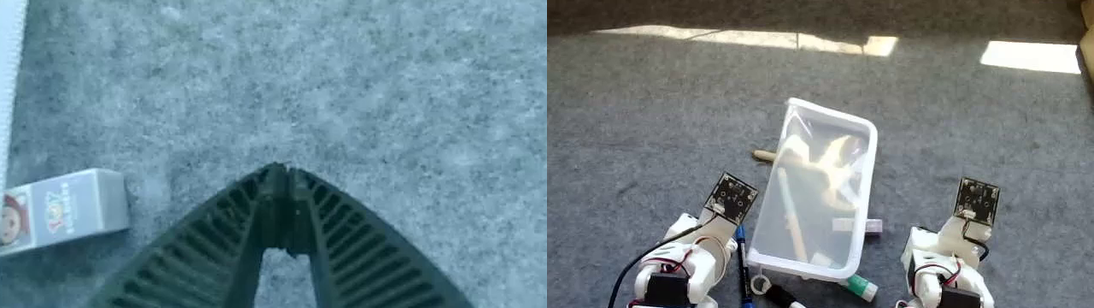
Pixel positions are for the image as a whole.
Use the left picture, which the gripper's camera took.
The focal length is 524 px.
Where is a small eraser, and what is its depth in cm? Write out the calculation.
Pixel: (60, 210)
Edges: (53, 178), (66, 241)
Size in pixels = √((66 − 53)² + (241 − 178)²) = 64 px
Actual size ≈ 1.6 cm
Depth = focal length × actual size / size in pixels = 524 × 1.6 / 64 = 13.1 cm
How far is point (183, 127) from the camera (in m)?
0.147
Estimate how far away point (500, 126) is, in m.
0.140
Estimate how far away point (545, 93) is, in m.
0.141
